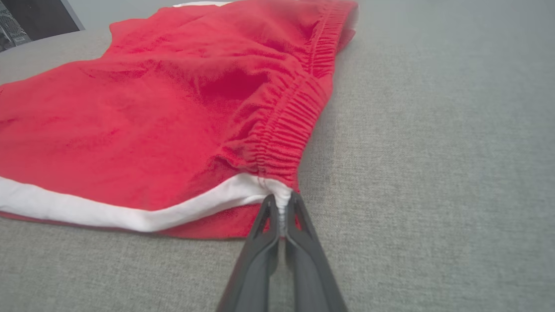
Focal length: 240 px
Check whether the distance from the camera to the spot at x=168, y=112 exceeds 30 centimeters. -> no
How much distance separates the camera from the spot at x=143, y=284? -> about 10.8 centimeters
Is the distance from the camera to the spot at x=149, y=34 smaller than the distance from the camera to the spot at x=540, y=285? -> no
What's the depth of the spot at x=475, y=308 in this frame? -> about 8.8 centimeters
Would you say the spot at x=245, y=180 lies more than 23 centimeters from where the camera is? -> no
Find the distance between the spot at x=338, y=127 and the camera. -> about 14.8 centimeters
